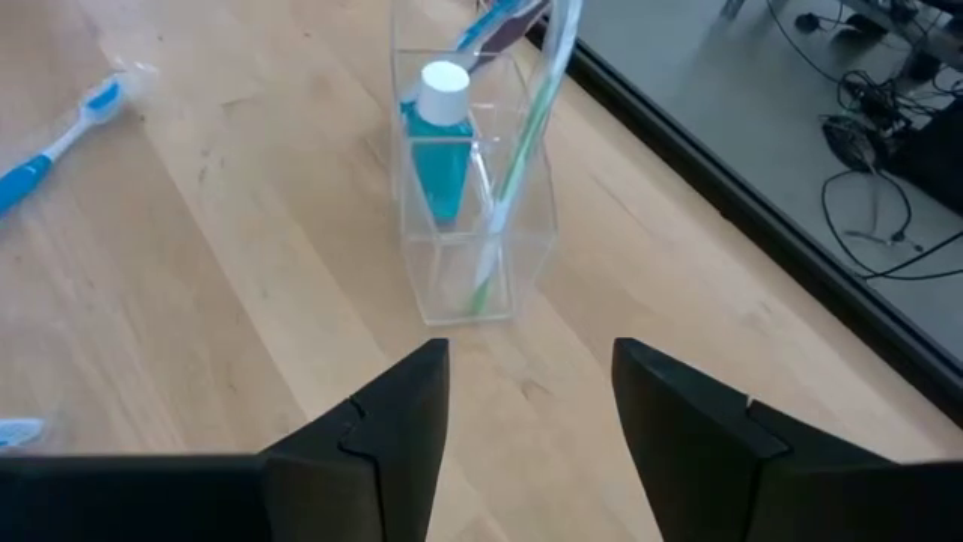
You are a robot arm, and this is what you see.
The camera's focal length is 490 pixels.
> Right or left — which way should the gripper go to back away from the white cap at x=444, y=94?
a) left
b) right
b)
> Is the green toothbrush at x=518, y=166 too far for the gripper's fingertips, given they can travel 60 mm at most?
a) Yes
b) No
a)
> Would the fingertips end up short of the white cap at x=444, y=94 if the gripper moved forward exactly 200 mm?
a) Yes
b) No
b)
